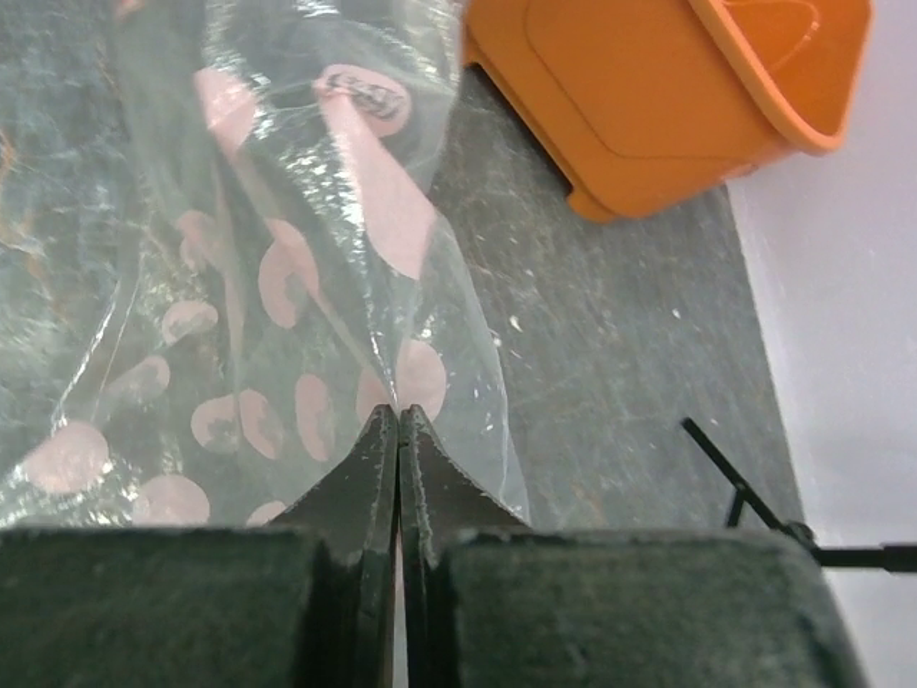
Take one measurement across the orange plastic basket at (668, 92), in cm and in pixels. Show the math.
Real span ≈ 22.8 cm
Edges: (516, 110), (847, 110)
Apparent span = 847 − 516 = 331 px
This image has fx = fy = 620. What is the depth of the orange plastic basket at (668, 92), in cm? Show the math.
Distance = focal length × real span / apparent span = 620 × 22.8 / 331 = 42.7 cm
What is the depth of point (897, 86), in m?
0.581
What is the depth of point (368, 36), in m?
0.161
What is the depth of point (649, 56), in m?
0.380
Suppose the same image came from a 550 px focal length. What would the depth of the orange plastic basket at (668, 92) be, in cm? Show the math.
Distance = focal length × real span / apparent span = 550 × 22.8 / 331 = 37.9 cm
